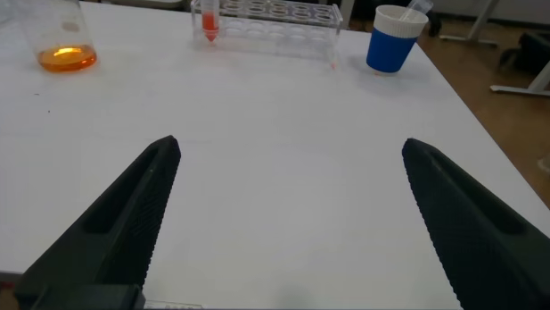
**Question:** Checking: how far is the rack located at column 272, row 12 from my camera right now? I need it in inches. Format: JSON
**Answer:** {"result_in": 19}

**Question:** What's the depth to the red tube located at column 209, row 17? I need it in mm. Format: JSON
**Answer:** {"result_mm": 462}

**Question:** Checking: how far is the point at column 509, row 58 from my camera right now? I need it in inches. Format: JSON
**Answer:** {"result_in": 99}

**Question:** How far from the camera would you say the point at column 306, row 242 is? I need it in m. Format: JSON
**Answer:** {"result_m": 0.25}

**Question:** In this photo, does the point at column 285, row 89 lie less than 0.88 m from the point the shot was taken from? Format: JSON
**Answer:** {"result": true}

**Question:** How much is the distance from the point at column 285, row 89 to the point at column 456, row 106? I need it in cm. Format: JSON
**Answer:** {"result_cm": 26}

